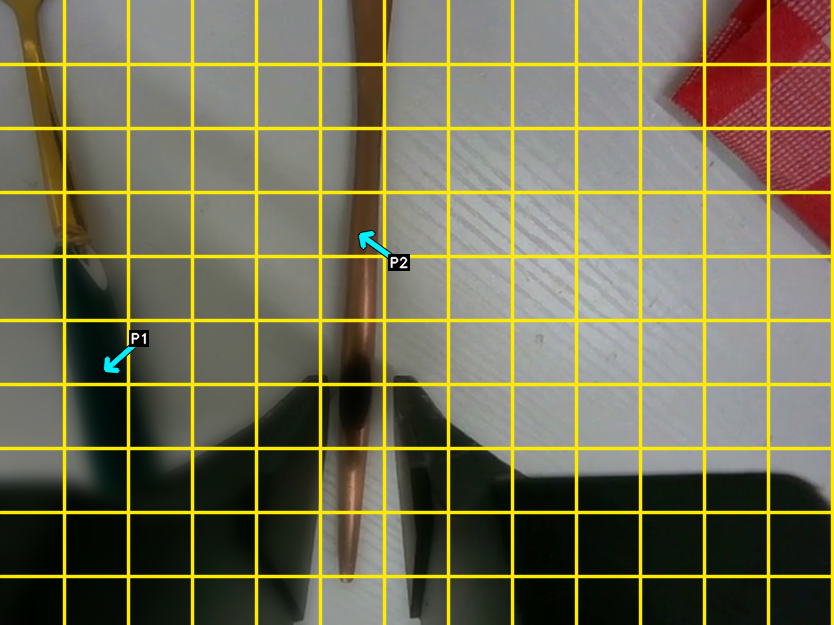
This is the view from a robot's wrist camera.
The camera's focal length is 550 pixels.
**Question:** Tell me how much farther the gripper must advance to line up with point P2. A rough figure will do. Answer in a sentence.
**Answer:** Only counting the approach direction, point P2 is forward of the fingertip plane by 0.03 m.

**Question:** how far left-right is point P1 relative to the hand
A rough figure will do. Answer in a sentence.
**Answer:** The left/right displacement of point P1 relative to the tool tip is 0.06 m left.

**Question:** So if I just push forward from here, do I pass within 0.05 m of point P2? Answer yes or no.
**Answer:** yes

